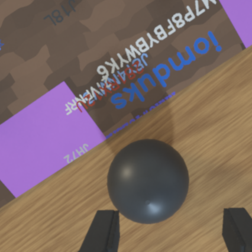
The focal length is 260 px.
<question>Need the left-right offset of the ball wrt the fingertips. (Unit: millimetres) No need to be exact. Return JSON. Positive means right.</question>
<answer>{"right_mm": -12}</answer>
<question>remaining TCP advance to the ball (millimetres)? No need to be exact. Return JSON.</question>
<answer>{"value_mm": 32}</answer>
